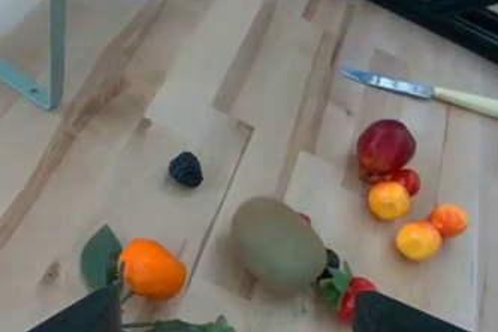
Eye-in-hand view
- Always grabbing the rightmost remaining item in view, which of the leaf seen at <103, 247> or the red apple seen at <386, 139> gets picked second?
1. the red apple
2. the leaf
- 2
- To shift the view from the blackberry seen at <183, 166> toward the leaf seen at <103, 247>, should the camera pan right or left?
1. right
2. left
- 2
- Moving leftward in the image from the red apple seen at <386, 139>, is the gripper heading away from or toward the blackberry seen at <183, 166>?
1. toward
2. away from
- 1
